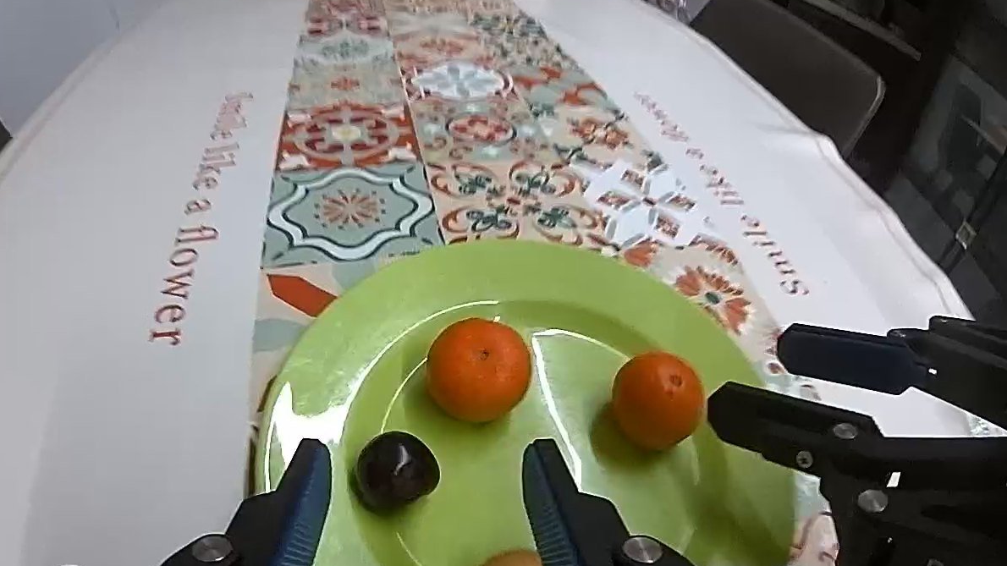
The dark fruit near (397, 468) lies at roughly 16.9 cm from the camera.
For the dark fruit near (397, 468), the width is 3.0 cm.
